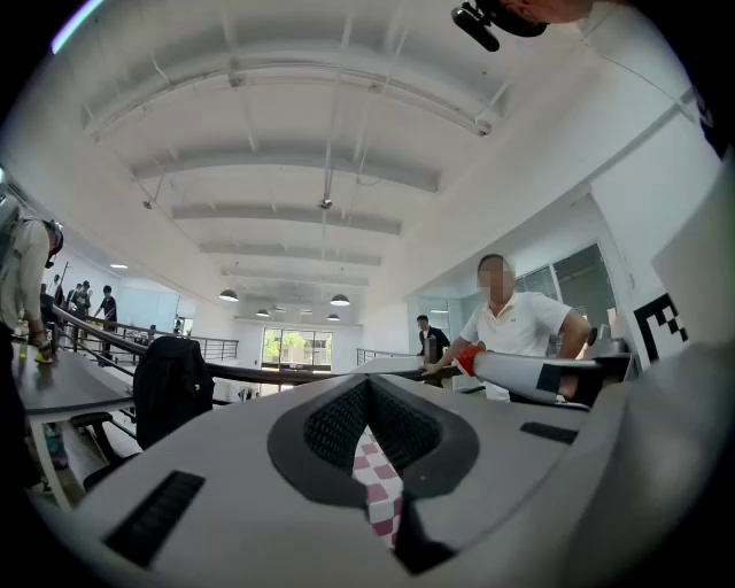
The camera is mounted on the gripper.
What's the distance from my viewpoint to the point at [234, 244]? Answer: 4.06 meters or so.
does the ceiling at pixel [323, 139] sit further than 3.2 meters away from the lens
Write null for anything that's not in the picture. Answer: No.
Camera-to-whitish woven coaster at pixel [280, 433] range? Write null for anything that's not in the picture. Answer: null
